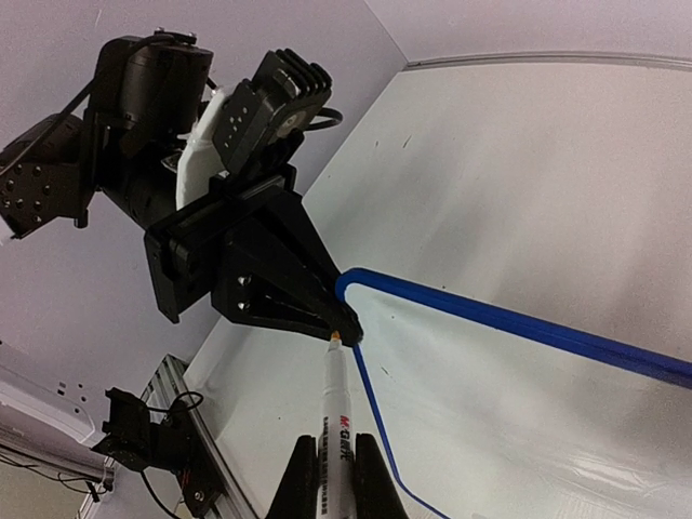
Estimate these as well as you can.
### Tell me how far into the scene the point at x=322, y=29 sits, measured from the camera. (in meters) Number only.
0.584

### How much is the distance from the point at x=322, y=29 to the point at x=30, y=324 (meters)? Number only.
0.708

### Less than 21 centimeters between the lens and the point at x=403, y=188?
No.

